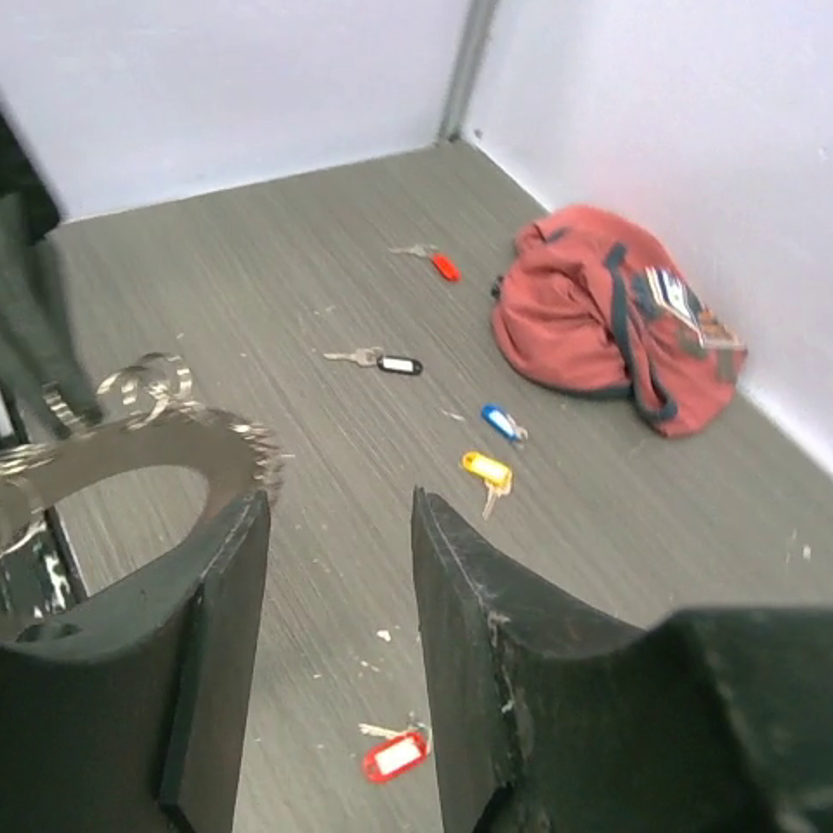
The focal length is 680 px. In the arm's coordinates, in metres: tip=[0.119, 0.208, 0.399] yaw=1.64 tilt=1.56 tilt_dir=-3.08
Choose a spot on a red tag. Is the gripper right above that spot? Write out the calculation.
Red tag: pixel (401, 754)
Going straight down, the gripper lands at: (276, 819)
Gap right in the image: about 0.086 m
Gap up in the image: about 0.043 m
Image right, in the arm's axes = (cos(yaw), sin(yaw)) = (cos(1.64), sin(1.64)) = (-0.069, 0.998)
Image up, in the arm's axes = (-sin(yaw), cos(yaw)) = (-0.998, -0.069)
Move = gap right * image right + gap up * image up = 0.086 * (-0.069, 0.998) + 0.043 * (-0.998, -0.069) = (-0.049, 0.083) m
Target = tip + move = (0.119, 0.208) + (-0.049, 0.083) = (0.070, 0.291) m
Distance to move = sqrt((-0.049)^2 + 0.083^2) = 0.096 m
Lined up (within 0.02 m)? 0.096 >= 0.02, so no
